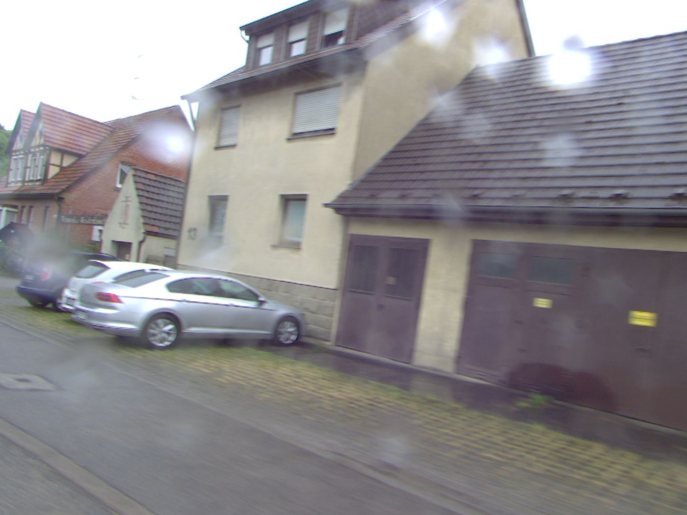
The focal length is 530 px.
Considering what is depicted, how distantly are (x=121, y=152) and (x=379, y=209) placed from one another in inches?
861

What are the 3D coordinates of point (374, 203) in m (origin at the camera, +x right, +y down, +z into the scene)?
(0.68, -1.11, 11.35)

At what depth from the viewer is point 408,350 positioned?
1091cm

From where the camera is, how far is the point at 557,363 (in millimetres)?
8509

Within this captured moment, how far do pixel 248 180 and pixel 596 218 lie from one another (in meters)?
10.5

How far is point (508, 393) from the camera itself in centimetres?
872

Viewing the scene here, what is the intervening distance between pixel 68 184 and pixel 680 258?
27.4 m

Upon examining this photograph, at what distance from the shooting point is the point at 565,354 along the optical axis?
334 inches

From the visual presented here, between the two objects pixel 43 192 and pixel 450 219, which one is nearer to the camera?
pixel 450 219

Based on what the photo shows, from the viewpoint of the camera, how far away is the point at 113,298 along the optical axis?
31.4 feet

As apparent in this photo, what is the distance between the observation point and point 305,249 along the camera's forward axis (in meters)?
13.7

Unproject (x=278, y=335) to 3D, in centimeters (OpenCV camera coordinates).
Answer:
(-139, 165, 1157)

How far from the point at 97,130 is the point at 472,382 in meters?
30.8

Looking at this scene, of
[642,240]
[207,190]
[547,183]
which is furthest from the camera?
[207,190]

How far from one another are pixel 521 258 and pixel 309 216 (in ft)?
20.0

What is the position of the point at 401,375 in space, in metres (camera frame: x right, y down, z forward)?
(1.08, 2.08, 9.48)

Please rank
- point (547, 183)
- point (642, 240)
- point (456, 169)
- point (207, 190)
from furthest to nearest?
point (207, 190) → point (456, 169) → point (547, 183) → point (642, 240)

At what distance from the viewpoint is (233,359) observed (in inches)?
382

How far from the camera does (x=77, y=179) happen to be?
27579 millimetres

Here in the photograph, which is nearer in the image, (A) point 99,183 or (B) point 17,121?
(A) point 99,183

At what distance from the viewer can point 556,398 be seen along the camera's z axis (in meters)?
8.43

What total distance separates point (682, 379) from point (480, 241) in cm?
418

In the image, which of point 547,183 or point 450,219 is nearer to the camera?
point 547,183
